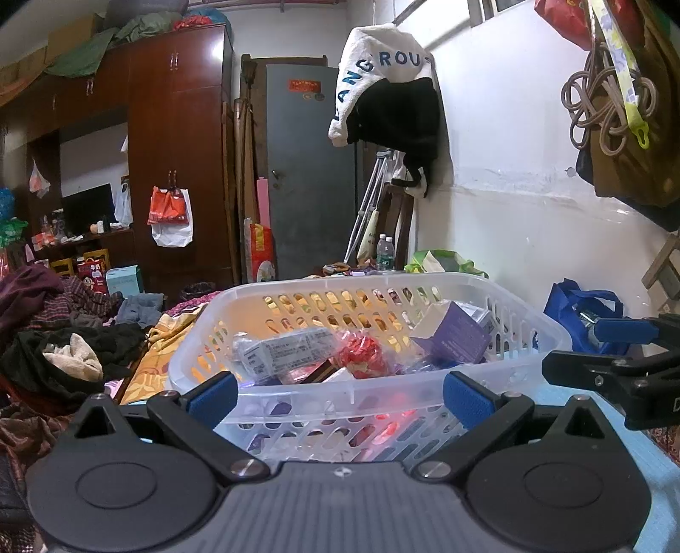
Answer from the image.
Input: Say how much deeper the spot at pixel (354, 212) sits than the spot at pixel (426, 108). (in meters) Format: JSON
Output: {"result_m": 1.544}
Input: What is the depth value of the spot at pixel (580, 229), in meters? Format: JSON
Output: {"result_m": 0.617}
Input: quick q: the spot at pixel (268, 408) under 0.3 meters from the cam? Format: JSON
Output: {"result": true}
Input: Report the point-to-point distance between the spot at pixel (503, 268) and the spot at pixel (426, 108). (in meters) Format: JSON
Output: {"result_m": 0.739}
Input: How far is the spot at pixel (189, 326) from me, looking through this camera, in meters? Format: JSON
Output: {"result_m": 1.058}
Input: In this picture, how far from the camera is the spot at pixel (517, 76), in meters? Format: JSON
Output: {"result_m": 0.683}
